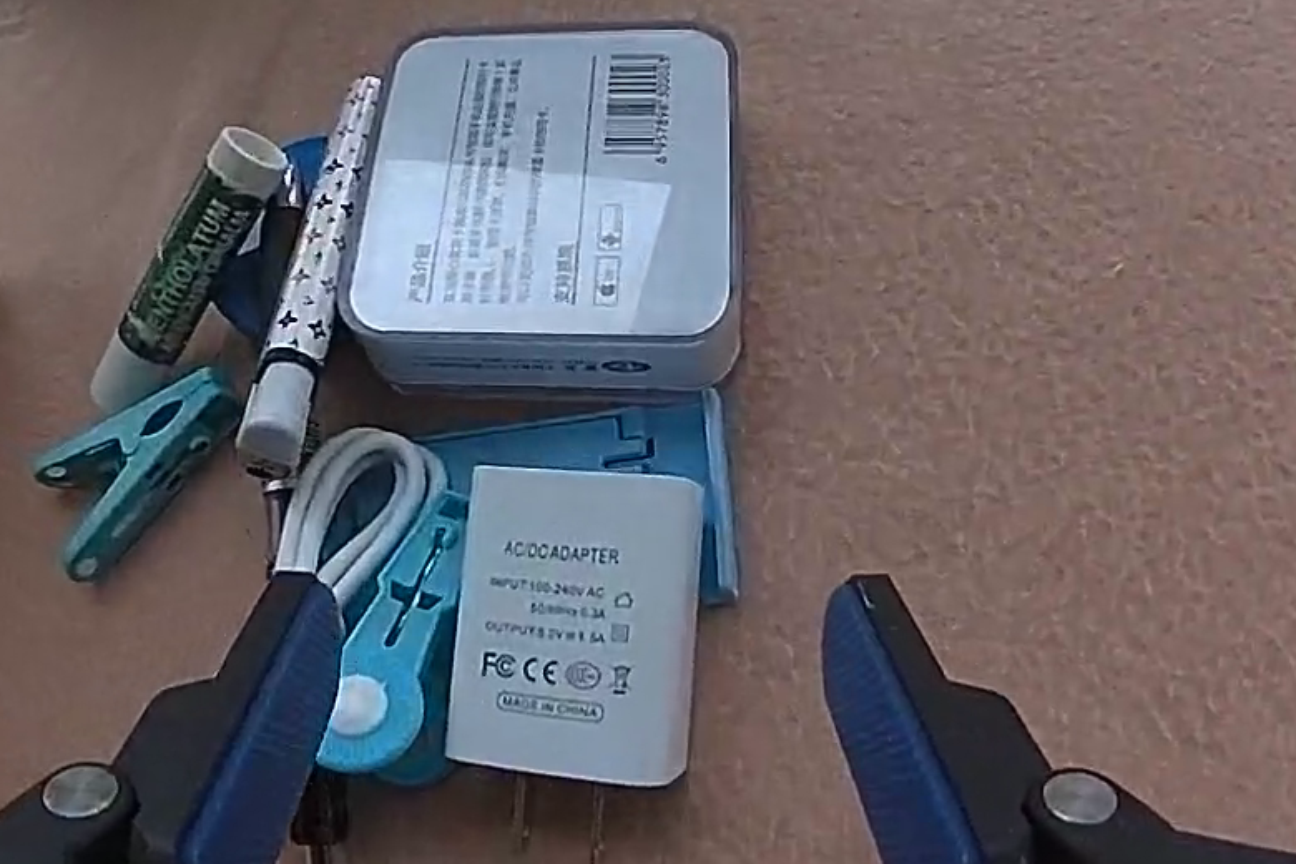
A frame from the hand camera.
### For a 14 centimeters opening, is the box seen at (549, 213) narrow enough?
yes

### Measure the straight-line distance from the box seen at (549, 213) to the blue clothespin seen at (142, 452). In cm, please.
~10.1 centimeters

